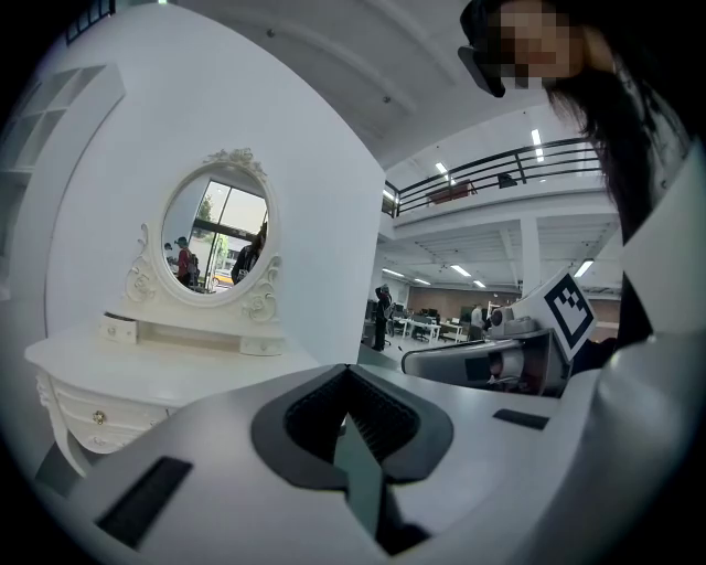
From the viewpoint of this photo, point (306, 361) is 645 mm away.
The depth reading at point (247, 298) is 634 mm.
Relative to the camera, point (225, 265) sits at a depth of 604 mm.
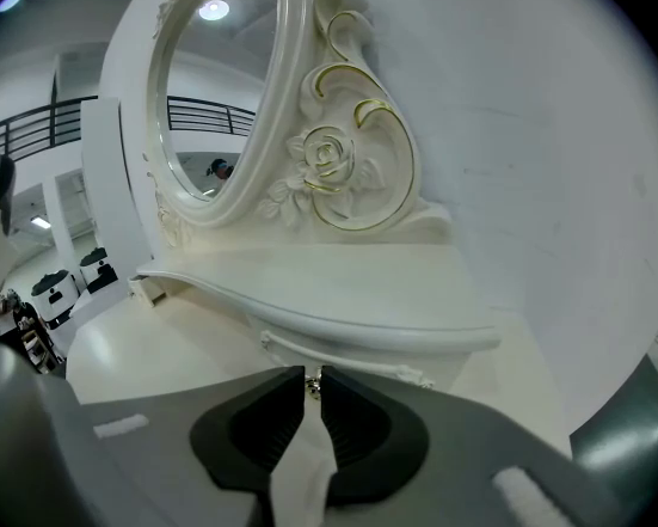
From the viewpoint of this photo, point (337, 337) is 88 mm away.
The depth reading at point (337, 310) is 100 mm.
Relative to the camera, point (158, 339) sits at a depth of 208 mm.
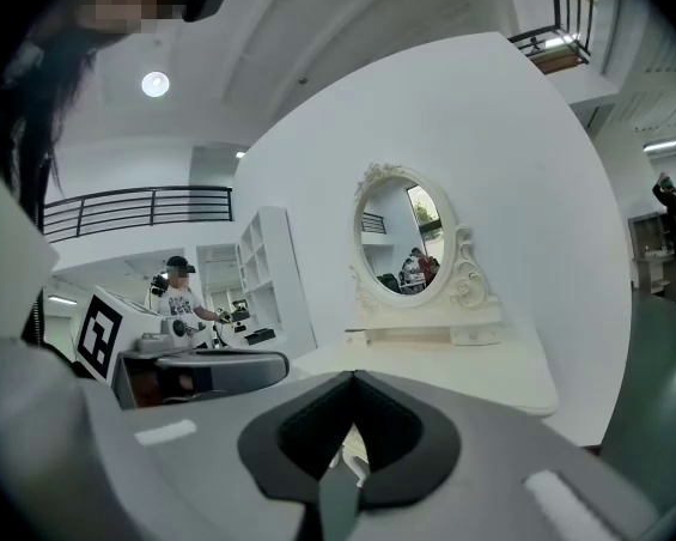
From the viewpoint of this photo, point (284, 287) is 1430 mm away.
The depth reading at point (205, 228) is 3007 mm.
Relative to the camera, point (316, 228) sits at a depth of 1272 mm.
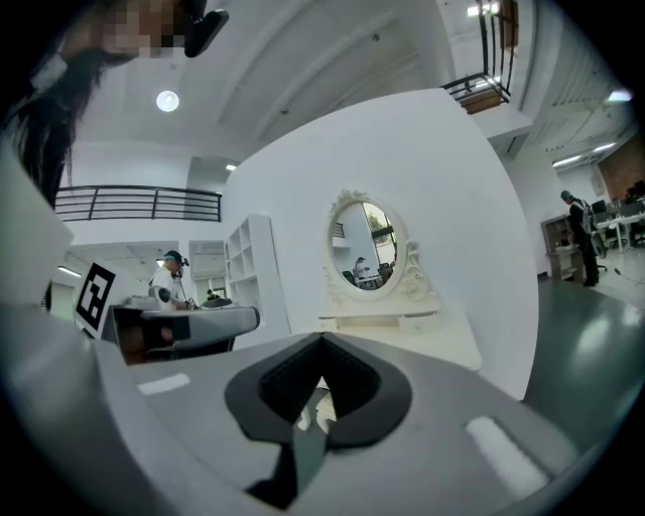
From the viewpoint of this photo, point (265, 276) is 1435 mm away.
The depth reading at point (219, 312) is 110 mm.
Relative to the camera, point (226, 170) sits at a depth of 3882 mm.
